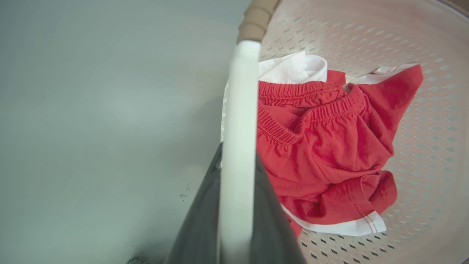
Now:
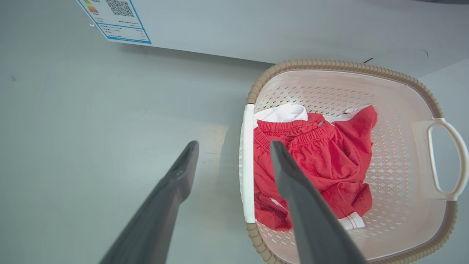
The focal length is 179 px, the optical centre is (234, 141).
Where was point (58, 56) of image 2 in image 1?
out of view
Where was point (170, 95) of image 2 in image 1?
out of view
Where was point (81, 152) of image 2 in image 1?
[56, 27]
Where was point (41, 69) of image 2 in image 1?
out of view
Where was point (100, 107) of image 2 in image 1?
out of view
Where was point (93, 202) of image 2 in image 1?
[75, 78]
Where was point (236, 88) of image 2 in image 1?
out of view
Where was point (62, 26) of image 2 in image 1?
out of view
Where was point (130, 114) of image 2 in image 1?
out of view
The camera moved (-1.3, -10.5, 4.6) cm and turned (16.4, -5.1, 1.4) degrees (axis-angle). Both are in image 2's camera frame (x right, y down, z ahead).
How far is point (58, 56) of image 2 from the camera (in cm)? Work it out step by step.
Same point in image 1: out of view, so can't triangulate
Estimated depth: about 27.3 cm
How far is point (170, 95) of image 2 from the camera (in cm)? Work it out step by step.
Same point in image 1: out of view, so can't triangulate
Estimated depth: about 31.2 cm
